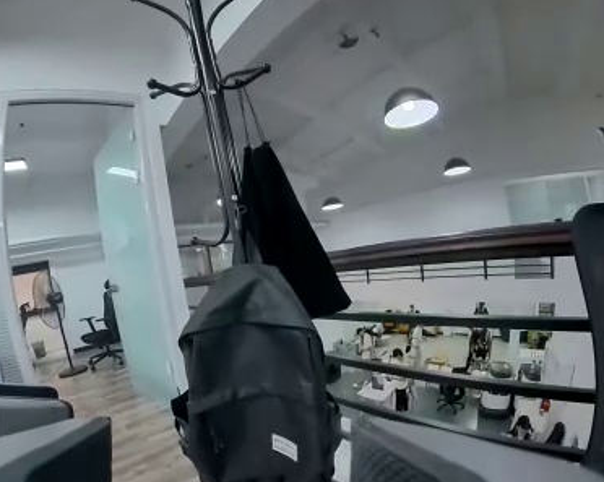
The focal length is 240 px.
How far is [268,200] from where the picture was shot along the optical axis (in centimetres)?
42.8

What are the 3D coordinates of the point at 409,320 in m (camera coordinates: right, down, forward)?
(0.348, 0.232, 0.759)

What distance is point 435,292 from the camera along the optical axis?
502.1cm

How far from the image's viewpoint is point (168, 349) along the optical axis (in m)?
1.320

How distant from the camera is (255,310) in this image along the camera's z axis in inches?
12.53

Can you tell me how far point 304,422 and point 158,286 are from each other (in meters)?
1.415

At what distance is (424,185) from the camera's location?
4885mm

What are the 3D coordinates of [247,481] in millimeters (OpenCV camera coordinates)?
(-59, 375, 266)

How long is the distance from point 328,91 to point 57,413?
3.868m

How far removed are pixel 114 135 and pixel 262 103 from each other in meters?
2.105

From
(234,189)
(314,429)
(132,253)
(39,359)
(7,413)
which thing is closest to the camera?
(7,413)

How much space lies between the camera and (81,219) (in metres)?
2.634

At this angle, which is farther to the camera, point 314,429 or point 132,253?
point 132,253

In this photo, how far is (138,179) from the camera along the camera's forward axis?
142.8cm

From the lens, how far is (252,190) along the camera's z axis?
444 millimetres

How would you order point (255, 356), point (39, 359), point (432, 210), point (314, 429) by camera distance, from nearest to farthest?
point (314, 429), point (255, 356), point (39, 359), point (432, 210)

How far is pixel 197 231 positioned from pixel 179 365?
11.523 ft

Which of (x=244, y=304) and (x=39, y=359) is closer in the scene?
(x=244, y=304)

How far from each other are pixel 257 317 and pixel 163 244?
135.0 centimetres

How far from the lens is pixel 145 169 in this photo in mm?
1411

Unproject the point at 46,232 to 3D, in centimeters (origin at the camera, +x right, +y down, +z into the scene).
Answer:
(-332.5, -34.0, 219.6)

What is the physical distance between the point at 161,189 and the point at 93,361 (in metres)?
2.713

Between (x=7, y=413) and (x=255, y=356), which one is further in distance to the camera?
(x=255, y=356)
